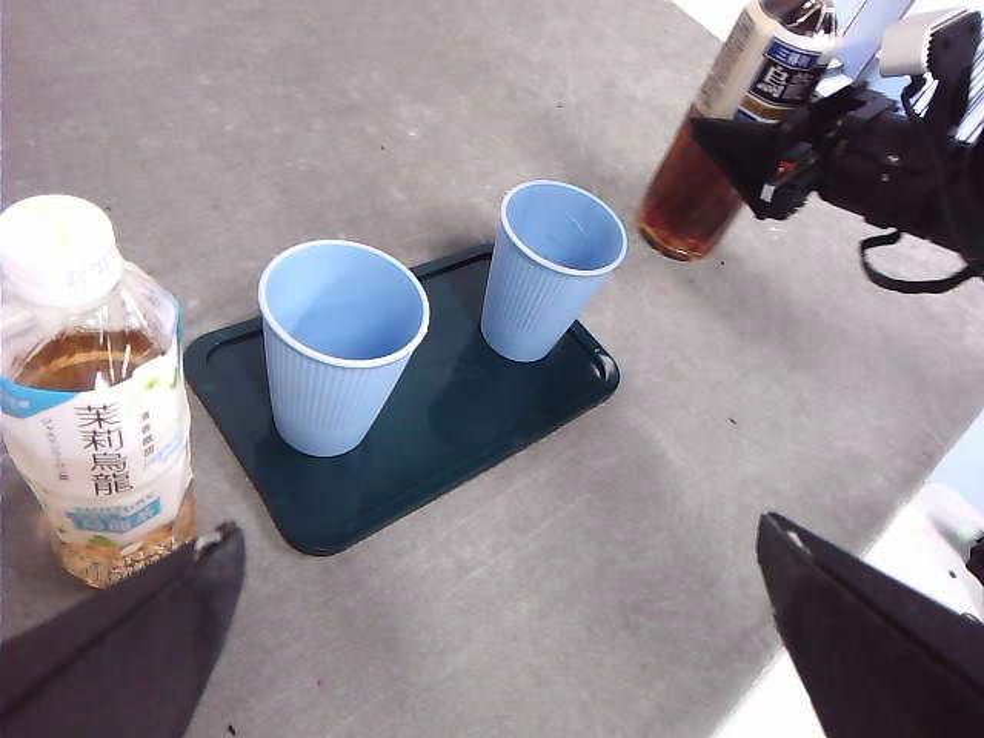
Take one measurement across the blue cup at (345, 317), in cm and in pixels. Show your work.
Actual size ≈ 11.7 cm
Endpoints: (336, 240), (360, 442)
Size in the image = √((360 - 336)² + (442 - 240)²) = 203 px
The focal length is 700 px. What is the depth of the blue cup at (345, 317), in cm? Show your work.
Depth = focal length · actual size / size in the image = 700 · 11.7 / 203 = 40.3 cm
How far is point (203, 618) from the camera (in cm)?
10.7
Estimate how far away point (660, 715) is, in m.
0.385
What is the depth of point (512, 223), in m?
0.456
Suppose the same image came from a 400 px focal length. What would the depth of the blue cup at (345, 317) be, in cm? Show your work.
Depth = focal length · actual size / size in the image = 400 · 11.7 / 203 = 23.1 cm
